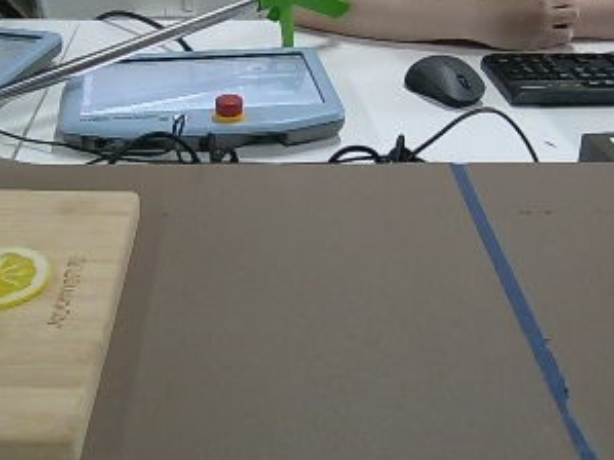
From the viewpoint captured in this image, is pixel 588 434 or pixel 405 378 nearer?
pixel 588 434

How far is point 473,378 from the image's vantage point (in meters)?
0.51

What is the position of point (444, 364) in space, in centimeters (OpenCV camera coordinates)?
(7.3, 7.0, 51.7)

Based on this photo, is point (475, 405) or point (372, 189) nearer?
point (475, 405)

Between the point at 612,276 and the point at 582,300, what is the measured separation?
39mm

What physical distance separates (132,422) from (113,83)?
652 mm

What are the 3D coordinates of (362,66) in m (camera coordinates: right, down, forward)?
(0.071, -0.208, 1.199)

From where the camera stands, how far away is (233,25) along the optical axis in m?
1.29

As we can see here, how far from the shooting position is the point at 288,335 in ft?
1.75

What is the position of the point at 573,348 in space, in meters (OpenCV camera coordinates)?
(0.145, 0.063, 0.534)

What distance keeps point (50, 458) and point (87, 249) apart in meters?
0.16

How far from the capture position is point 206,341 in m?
0.53

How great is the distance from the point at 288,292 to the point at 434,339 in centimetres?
9.1

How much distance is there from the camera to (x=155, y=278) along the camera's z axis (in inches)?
22.75

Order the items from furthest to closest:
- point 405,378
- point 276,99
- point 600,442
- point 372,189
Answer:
1. point 276,99
2. point 372,189
3. point 405,378
4. point 600,442

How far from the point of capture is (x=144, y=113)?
98.1 centimetres

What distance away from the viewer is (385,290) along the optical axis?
57.5cm

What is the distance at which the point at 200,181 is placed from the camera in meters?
0.69

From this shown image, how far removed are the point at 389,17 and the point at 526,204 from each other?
0.65 m

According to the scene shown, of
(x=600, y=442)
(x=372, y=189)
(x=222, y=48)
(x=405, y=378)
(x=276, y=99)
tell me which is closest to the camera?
(x=600, y=442)

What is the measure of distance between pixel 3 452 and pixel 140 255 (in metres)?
0.19

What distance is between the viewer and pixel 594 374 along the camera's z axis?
516mm

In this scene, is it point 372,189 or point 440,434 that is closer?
point 440,434
